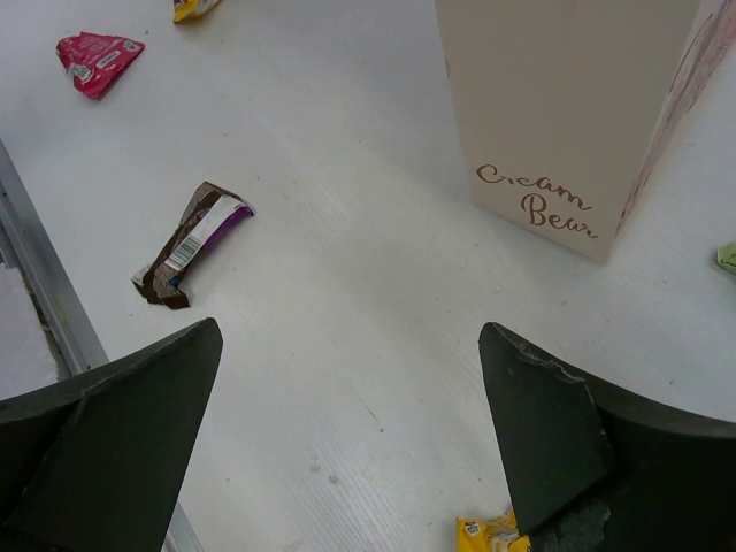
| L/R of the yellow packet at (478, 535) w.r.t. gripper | right |
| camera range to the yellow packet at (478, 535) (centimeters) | 26.0 |
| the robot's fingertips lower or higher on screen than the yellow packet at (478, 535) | higher |
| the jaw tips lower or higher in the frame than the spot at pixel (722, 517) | higher |
